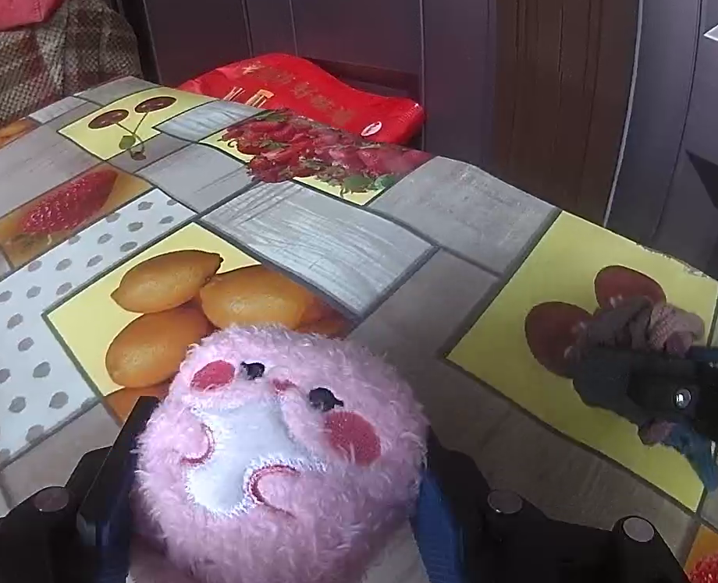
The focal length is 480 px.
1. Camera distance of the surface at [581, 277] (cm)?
21.3 cm.
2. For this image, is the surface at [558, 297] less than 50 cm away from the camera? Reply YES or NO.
YES.
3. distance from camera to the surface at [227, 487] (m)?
The camera is 0.077 m from the surface at [227, 487].
